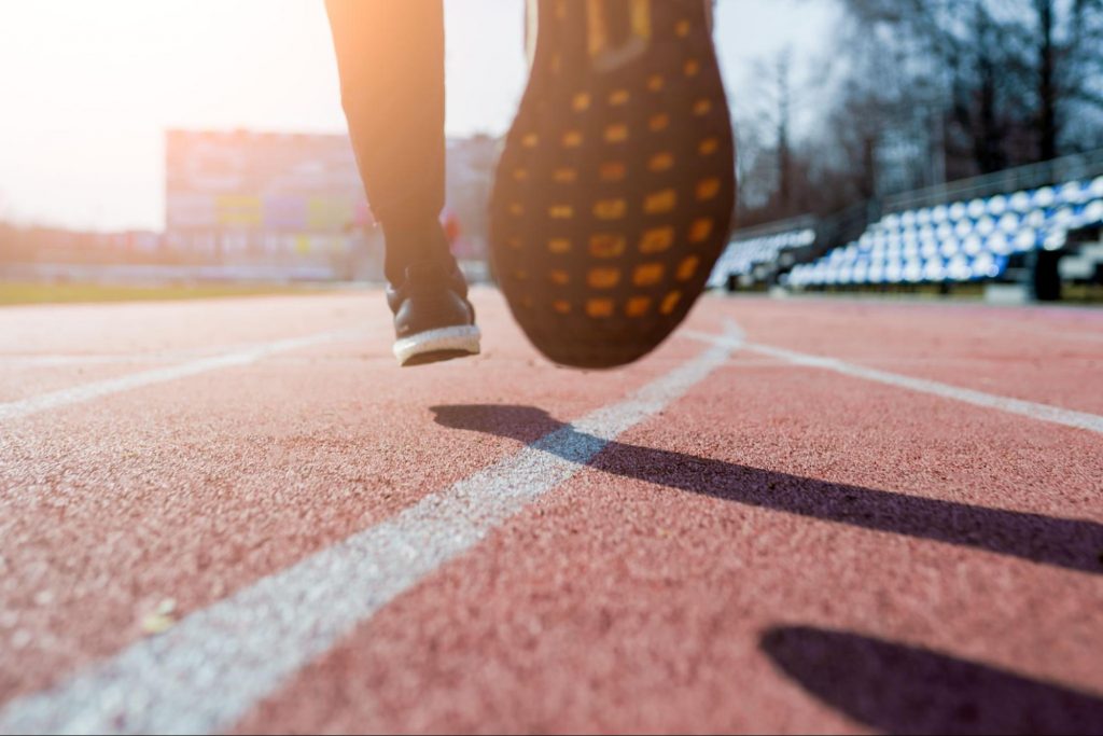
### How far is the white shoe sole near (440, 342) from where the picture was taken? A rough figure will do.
approx. 114 centimeters

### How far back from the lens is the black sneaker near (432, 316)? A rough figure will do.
approx. 115 centimeters

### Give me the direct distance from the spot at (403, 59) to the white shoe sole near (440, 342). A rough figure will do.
approx. 31 centimeters

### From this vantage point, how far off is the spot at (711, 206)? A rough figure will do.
approx. 103 centimeters

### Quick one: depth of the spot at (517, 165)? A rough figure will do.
approx. 103 centimeters

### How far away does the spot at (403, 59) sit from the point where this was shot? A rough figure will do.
approx. 112 centimeters

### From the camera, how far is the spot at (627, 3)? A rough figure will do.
approx. 102 centimeters

